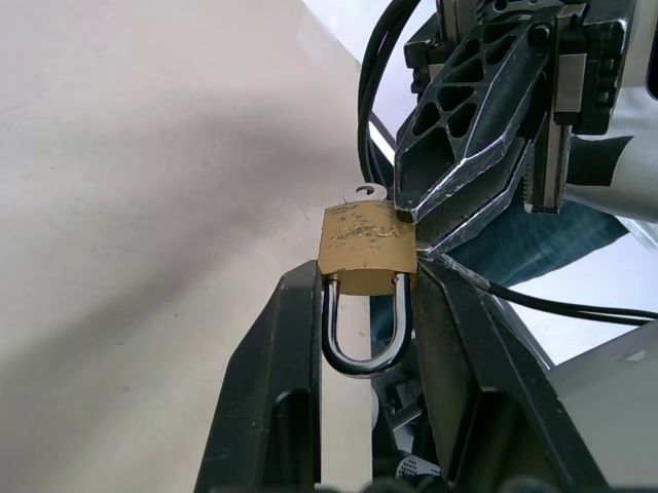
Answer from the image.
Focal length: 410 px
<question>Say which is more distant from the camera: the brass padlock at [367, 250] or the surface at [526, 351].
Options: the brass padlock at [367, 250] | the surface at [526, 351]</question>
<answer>the brass padlock at [367, 250]</answer>
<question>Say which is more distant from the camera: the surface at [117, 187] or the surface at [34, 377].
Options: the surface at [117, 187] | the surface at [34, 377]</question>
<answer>the surface at [117, 187]</answer>
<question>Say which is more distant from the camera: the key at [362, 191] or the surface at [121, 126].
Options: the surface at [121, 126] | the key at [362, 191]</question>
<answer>the surface at [121, 126]</answer>
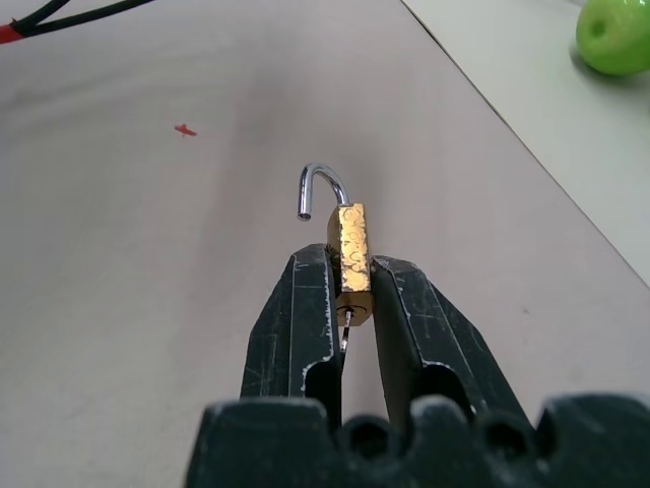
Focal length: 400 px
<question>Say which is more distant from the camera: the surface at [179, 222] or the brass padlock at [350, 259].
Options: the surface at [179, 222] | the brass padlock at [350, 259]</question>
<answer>the surface at [179, 222]</answer>
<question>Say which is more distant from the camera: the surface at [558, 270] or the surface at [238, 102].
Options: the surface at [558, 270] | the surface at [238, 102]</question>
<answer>the surface at [238, 102]</answer>
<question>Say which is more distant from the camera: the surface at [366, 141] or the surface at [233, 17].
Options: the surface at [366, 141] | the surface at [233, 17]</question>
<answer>the surface at [233, 17]</answer>
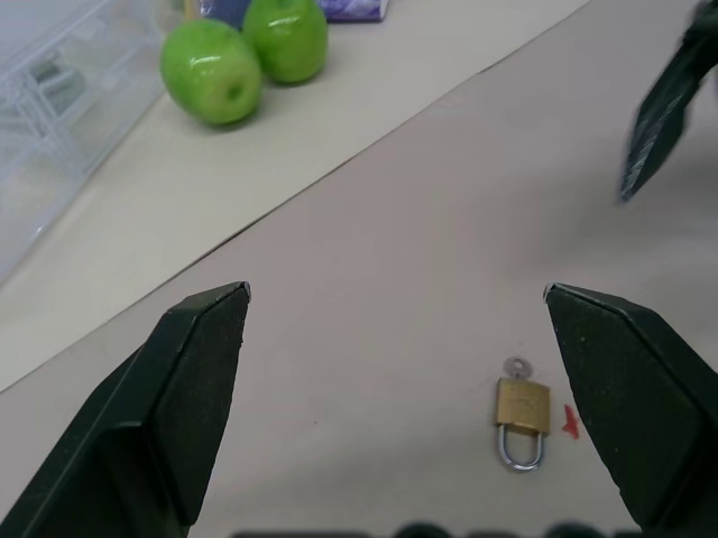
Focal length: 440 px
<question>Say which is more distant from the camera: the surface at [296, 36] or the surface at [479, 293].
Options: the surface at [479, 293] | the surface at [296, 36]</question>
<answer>the surface at [296, 36]</answer>
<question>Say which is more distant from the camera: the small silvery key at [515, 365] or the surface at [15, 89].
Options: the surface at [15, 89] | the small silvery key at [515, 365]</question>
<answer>the surface at [15, 89]</answer>
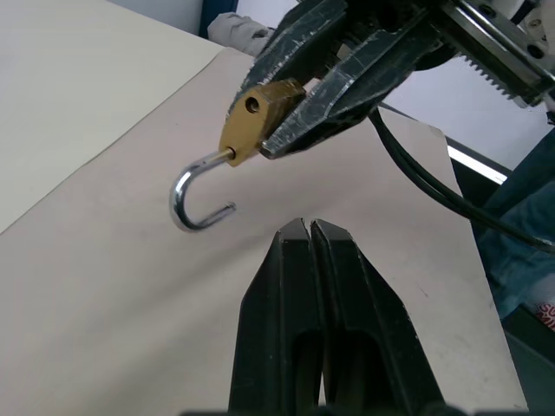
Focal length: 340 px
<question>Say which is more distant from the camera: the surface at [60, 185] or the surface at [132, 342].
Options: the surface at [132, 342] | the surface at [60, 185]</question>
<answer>the surface at [60, 185]</answer>
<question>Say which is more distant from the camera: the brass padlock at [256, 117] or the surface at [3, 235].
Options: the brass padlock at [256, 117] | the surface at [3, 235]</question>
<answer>the surface at [3, 235]</answer>
